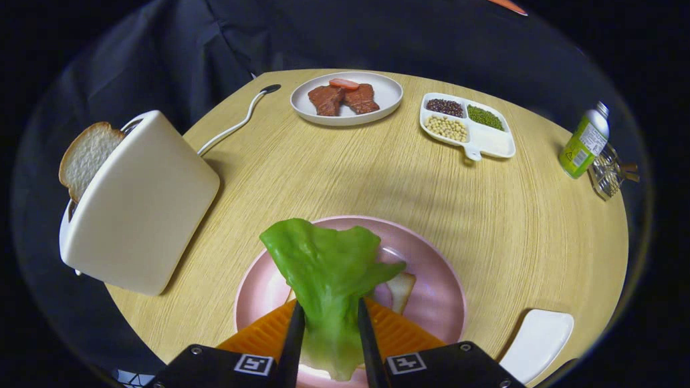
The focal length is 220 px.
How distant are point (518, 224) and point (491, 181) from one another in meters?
0.074

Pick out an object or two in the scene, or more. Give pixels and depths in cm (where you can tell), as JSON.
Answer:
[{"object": "round pink plate", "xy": [439, 278], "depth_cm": 16.4}, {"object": "white toaster", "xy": [142, 208]}, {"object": "wooden table", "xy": [366, 178], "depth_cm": 27.0}, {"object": "white bread slice", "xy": [400, 290], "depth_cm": 16.4}, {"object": "floppy green lettuce leaf", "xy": [325, 274], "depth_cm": 12.9}]

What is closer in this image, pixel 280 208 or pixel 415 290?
pixel 415 290

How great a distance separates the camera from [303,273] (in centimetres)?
12.7

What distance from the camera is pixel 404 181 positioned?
0.260m

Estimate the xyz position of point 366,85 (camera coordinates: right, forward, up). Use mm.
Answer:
(45, 393, 255)

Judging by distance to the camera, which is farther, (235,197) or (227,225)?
(235,197)

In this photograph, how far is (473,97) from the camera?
0.378 metres

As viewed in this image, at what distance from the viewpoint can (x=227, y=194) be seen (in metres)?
0.288

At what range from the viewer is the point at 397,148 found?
29.4 centimetres

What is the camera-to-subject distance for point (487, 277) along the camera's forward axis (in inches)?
6.90

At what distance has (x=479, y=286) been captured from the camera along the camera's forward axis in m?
0.172

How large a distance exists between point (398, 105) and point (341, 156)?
151 millimetres

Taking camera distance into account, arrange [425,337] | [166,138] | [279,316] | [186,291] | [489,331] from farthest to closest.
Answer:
[186,291] > [166,138] > [489,331] > [279,316] > [425,337]

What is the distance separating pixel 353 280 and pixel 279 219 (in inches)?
5.81

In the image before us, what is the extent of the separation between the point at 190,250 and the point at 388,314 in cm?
27.1

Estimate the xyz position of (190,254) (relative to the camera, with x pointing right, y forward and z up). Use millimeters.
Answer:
(-210, 234, -89)

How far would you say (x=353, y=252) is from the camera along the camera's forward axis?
145mm
